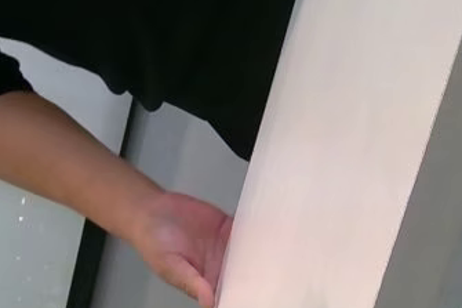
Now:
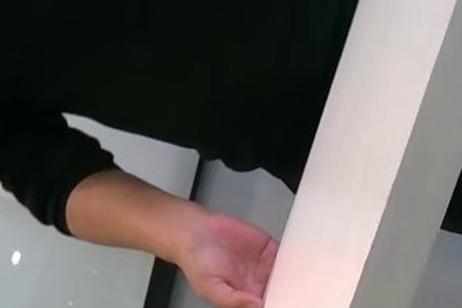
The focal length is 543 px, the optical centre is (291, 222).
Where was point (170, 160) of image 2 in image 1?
[98, 118]
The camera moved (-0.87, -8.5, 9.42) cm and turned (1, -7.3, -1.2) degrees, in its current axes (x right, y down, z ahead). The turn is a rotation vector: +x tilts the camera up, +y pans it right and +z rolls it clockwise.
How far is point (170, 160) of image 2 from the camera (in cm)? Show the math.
Same point in image 1: (98, 118)
Lens distortion: small
Without the rotation = (98, 118) rotated by (-1, 7.3, 1.2) degrees = (175, 128)
Shift in y = 128 - 160 = -32 px
Pixels from centre = 128 - 222 = -94 px
Depth = (focal length * move down - pixels from centre * move ahead) / shift = (543 * (-8.5) - (-94) * 9.42) / (-32) = (-4615.5 - (-885.48)) / (-32) = -3730.02 / (-32) = 116.6 cm
